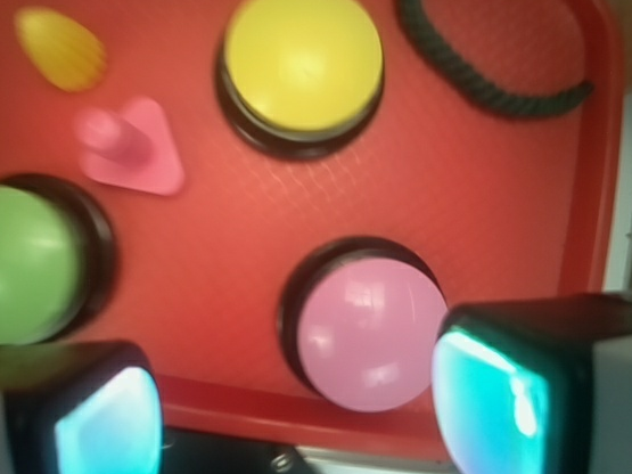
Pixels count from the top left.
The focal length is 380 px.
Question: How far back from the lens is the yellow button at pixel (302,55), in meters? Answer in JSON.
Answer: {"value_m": 0.161}

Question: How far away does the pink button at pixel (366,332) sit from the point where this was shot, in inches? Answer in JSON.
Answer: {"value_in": 6.7}

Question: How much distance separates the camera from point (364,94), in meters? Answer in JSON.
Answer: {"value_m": 0.168}

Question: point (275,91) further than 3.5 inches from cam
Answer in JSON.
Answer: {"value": true}

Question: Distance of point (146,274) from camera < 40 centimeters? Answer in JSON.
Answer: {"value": true}

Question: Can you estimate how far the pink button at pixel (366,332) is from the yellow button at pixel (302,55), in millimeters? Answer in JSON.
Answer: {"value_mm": 125}

